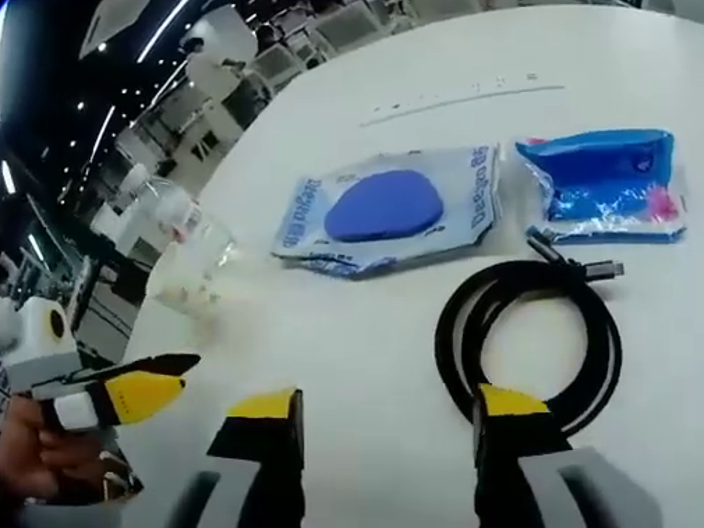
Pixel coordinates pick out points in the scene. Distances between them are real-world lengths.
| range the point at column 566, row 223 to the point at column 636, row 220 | 56 mm |
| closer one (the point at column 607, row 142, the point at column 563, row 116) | the point at column 607, row 142 |
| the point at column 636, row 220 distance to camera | 127 mm |
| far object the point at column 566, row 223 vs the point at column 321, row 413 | the point at column 321, row 413 |
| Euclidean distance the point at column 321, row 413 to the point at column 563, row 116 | 350 mm |
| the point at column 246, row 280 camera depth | 322 mm |
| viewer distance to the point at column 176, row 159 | 4531 mm |
